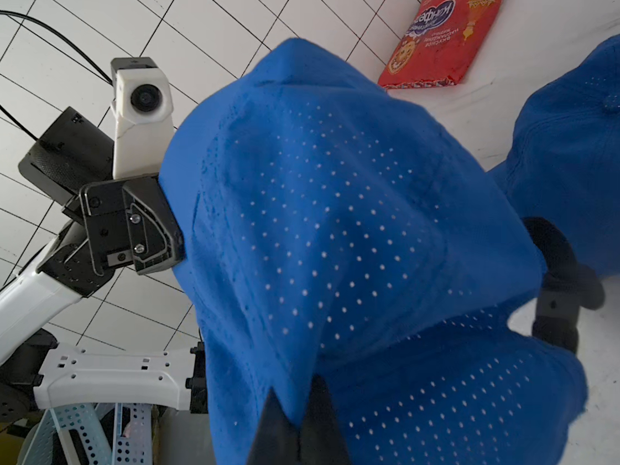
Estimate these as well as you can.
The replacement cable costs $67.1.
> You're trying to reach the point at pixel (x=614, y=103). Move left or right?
right
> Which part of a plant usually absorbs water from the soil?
The roots usually absorb water from the soil.
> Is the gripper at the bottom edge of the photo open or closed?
It looks closed.
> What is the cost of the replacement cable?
$67.1
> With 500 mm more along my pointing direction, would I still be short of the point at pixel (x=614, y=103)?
no
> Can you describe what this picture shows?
A blue perforated fabric item, which looks like a cap, is seen up close in front of a white and black robot arm, with white tiles and a red packet in the background.
